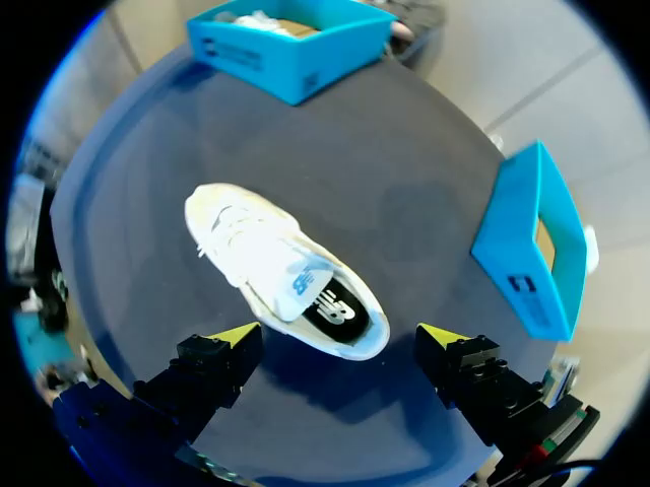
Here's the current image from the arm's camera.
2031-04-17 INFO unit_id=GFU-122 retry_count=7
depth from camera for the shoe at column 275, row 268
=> About 18.5 cm.
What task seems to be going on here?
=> Handling a shoe with robot grippers
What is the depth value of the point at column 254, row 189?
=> About 28.4 cm.
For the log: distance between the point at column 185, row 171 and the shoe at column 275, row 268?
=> About 25.3 cm.
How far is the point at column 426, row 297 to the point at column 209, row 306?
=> About 32.5 cm.
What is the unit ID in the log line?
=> GFU-122
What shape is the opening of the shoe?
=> The opening of the shoe is roughly oval.
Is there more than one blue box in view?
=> Yes, there are two blue boxes in view.
